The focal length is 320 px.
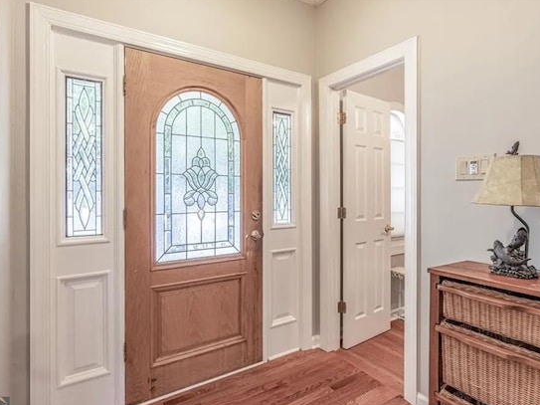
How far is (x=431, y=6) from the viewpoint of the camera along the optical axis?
1.84 meters

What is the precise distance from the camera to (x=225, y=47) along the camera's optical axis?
2155 mm

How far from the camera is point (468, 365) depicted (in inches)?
55.9

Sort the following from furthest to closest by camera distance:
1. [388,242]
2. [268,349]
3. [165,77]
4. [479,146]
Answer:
1. [388,242]
2. [268,349]
3. [165,77]
4. [479,146]

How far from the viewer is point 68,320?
1675 mm

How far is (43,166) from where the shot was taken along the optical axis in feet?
5.21

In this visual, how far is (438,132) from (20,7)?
7.31ft

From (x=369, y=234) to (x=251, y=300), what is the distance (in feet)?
3.76

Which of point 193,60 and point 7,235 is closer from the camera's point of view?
point 7,235

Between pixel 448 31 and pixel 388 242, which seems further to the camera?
pixel 388 242

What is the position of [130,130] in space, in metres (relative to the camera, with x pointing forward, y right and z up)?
(1.83, -0.80, 0.41)

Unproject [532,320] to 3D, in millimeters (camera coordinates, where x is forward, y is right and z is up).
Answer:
(1212, 978, -442)

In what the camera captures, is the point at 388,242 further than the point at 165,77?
Yes

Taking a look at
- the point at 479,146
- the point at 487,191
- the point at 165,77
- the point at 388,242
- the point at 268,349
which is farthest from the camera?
the point at 388,242

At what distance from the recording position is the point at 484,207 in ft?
5.30

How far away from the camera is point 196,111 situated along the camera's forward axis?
2.05 m

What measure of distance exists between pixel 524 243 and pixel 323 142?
4.78 feet

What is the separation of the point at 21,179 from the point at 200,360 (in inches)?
58.0

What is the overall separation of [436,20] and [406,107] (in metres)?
0.48

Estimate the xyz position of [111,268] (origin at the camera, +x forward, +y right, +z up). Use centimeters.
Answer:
(178, -89, -37)

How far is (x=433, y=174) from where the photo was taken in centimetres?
182

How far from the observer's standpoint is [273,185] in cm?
239

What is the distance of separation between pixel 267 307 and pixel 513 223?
1576 millimetres
